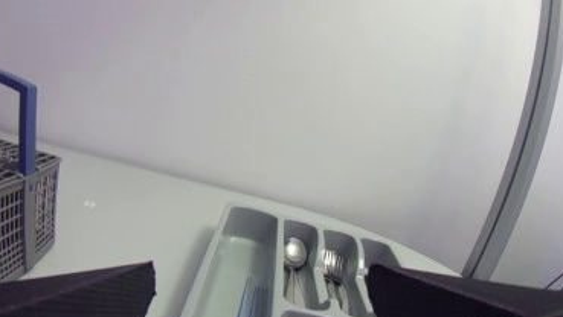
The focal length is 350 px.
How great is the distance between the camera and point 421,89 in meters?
0.800

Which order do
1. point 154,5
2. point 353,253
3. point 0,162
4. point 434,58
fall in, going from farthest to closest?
1. point 434,58
2. point 154,5
3. point 353,253
4. point 0,162

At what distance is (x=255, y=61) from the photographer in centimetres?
76.1

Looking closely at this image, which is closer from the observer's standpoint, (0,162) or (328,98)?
(0,162)

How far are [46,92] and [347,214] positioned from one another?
83.4cm

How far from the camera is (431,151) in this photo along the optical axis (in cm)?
83.5

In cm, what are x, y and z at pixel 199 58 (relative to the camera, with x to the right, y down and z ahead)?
(-18.4, -22.9, 75.0)

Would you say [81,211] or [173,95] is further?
[173,95]

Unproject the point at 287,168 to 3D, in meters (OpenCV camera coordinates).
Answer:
(0.014, 0.023, 0.818)

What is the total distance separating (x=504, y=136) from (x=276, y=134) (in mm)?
645

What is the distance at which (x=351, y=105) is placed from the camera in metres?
0.797

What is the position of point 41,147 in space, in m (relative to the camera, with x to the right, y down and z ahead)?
(-0.584, -0.038, 0.705)

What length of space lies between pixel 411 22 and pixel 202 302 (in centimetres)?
76.3

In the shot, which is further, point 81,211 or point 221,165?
point 221,165

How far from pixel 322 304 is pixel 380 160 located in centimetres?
52.3

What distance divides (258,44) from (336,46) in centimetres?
17.7

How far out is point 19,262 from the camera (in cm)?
27.7

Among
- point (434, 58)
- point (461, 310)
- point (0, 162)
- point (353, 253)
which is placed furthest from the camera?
point (434, 58)

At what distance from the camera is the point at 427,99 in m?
0.806

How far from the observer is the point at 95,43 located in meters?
0.719

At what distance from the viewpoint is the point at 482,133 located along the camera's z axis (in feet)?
2.738

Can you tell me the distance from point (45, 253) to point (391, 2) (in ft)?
2.776

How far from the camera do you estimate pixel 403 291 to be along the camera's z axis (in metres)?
0.079
